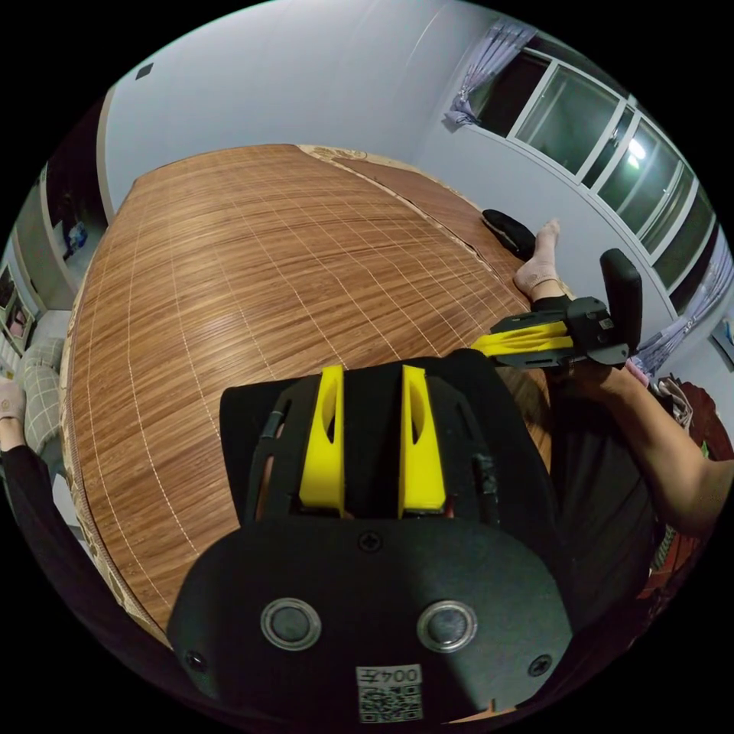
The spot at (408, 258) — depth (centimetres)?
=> 40.7 centimetres
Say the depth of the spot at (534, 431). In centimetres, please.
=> 30.4 centimetres
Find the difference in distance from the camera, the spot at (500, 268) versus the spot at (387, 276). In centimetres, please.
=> 22.1 centimetres
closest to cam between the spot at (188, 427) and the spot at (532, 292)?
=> the spot at (188, 427)
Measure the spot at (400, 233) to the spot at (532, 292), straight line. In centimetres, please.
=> 44.7 centimetres
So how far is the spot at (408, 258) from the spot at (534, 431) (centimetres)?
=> 41.0 centimetres
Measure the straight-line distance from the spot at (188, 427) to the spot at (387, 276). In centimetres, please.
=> 36.1 centimetres
